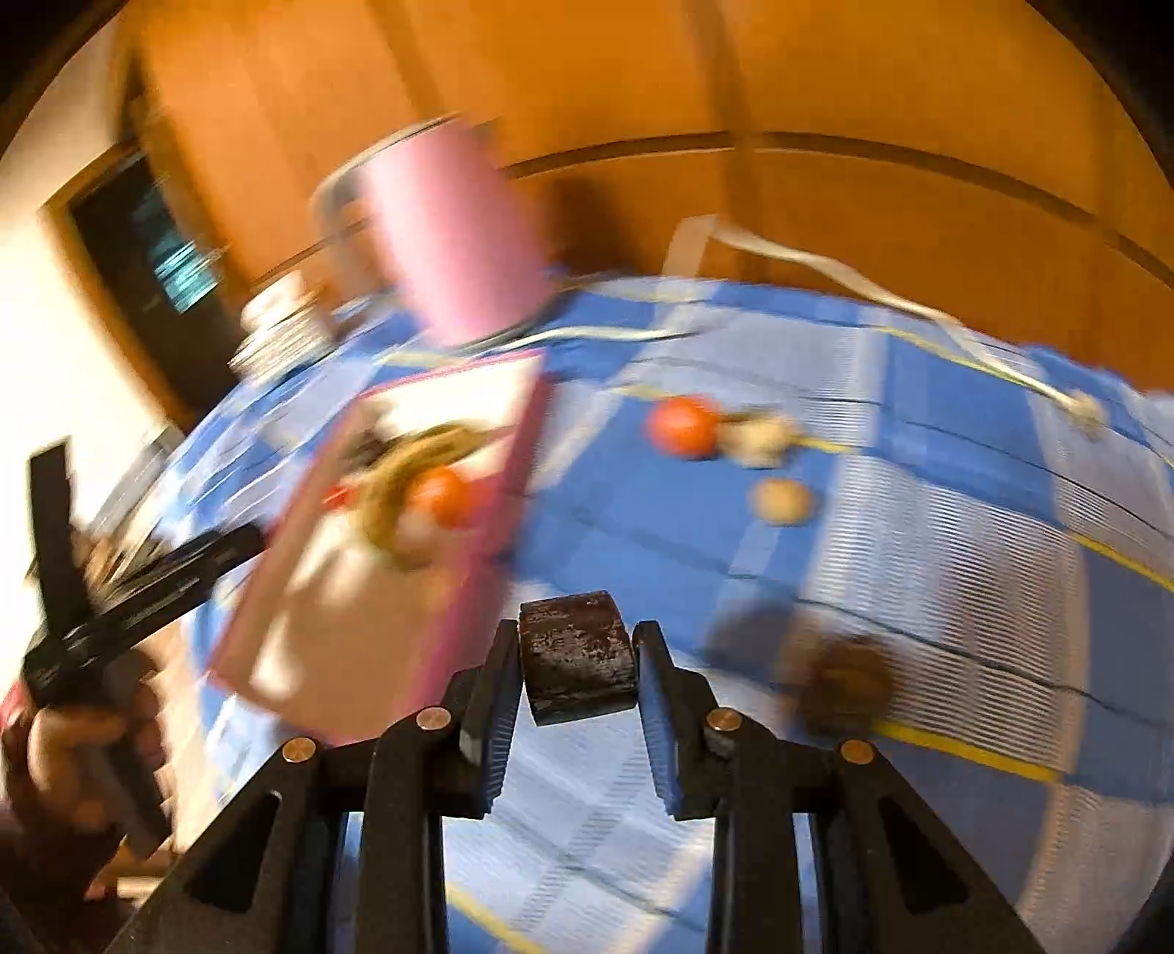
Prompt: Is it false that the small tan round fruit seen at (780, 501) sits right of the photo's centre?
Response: no

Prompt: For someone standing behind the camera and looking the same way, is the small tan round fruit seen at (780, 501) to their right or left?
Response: right

